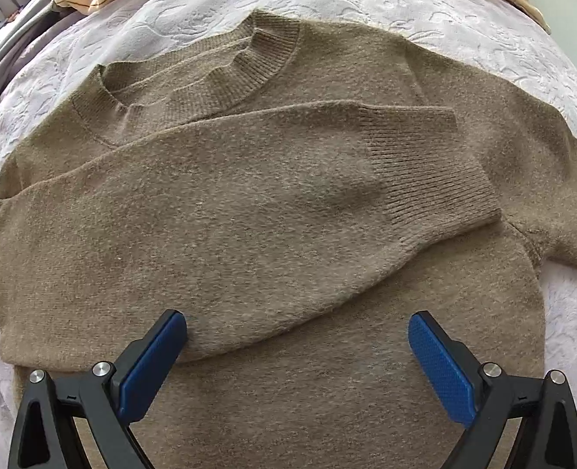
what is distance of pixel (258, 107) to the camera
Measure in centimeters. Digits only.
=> 14.2
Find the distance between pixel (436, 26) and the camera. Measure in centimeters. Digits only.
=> 19.4
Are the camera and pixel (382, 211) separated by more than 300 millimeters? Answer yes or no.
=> no
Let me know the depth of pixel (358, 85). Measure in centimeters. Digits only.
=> 14.5
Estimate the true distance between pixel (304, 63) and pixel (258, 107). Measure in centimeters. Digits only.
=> 4.7
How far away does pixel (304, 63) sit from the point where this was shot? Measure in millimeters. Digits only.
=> 148
